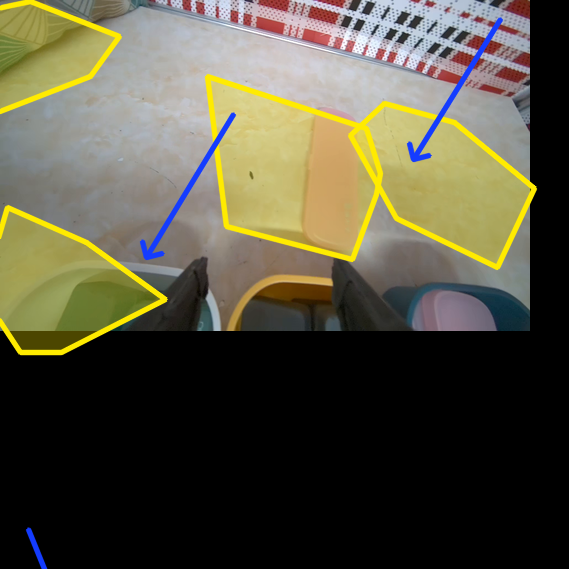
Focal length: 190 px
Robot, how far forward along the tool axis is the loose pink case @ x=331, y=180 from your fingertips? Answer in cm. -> 17.5 centimeters
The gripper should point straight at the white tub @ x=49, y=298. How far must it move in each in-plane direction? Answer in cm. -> Left 17.9 centimeters / down 7.3 centimeters
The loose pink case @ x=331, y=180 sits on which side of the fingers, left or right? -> Right
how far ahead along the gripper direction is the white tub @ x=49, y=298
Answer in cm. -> 2.7 centimeters
